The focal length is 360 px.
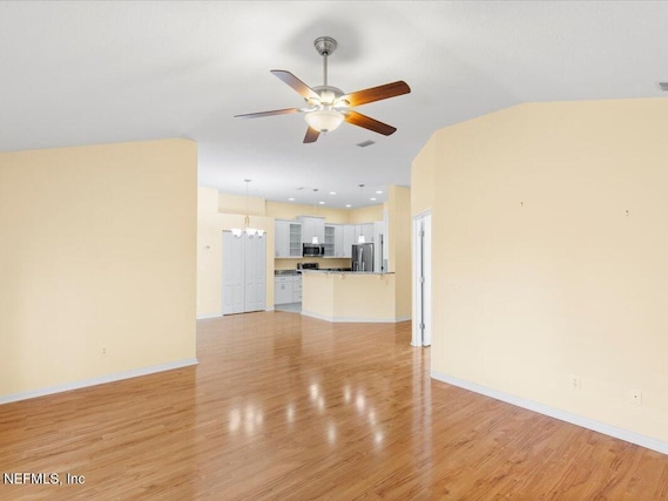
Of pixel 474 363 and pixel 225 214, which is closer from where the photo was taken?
pixel 474 363

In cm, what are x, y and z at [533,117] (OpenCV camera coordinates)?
(191, -127, 344)

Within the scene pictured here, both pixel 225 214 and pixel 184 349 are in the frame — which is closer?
pixel 184 349

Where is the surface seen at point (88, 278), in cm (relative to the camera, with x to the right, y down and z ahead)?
(-277, 32, 402)

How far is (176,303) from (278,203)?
19.5ft

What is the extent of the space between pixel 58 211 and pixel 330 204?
7.49m

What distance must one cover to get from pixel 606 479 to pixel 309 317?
6.37 metres

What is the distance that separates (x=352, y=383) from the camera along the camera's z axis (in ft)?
13.4

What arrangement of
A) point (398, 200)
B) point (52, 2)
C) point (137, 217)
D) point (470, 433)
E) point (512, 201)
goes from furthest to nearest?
point (398, 200) > point (137, 217) > point (512, 201) > point (470, 433) > point (52, 2)

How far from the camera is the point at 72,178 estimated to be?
3.94m

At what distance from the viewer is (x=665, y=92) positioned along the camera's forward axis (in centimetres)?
268

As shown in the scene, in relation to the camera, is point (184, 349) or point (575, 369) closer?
point (575, 369)

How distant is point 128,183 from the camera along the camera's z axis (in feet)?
14.1

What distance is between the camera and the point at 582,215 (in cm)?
312

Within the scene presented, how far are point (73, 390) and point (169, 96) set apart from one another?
10.7 feet

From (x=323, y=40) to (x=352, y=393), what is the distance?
3.23m

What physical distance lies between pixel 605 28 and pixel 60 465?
444cm

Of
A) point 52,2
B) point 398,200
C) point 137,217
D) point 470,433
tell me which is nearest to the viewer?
point 52,2

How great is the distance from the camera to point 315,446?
2723 millimetres

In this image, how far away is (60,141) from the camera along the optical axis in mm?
3680

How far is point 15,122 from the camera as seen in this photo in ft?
9.82

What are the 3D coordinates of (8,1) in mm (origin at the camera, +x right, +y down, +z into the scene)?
(-1544, -1181, 1686)

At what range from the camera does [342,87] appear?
127 inches
